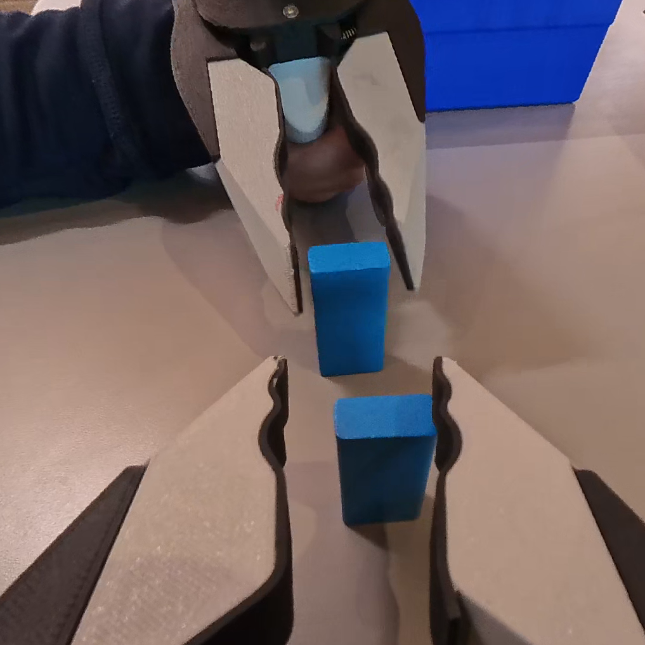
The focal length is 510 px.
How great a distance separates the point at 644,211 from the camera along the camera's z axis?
0.309m

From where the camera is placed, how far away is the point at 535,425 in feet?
0.676

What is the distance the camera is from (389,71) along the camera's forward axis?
22.2cm

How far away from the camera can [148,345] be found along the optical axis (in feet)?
0.836

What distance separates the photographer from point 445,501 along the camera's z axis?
81 mm

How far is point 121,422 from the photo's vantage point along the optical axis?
0.223m

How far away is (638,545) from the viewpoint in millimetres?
69

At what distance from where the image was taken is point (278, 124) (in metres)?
0.216
